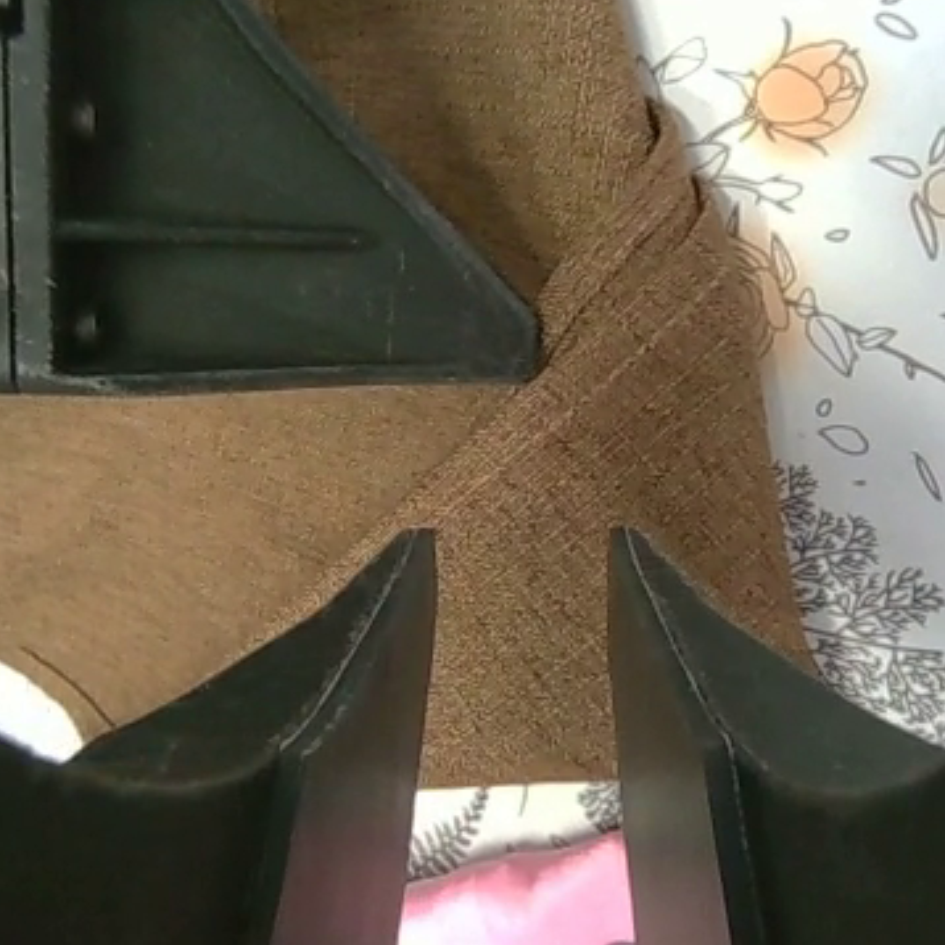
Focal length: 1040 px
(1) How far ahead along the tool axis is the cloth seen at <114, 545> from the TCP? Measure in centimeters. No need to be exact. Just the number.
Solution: 8
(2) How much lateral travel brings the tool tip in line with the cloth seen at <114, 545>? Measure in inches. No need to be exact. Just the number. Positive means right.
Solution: -5
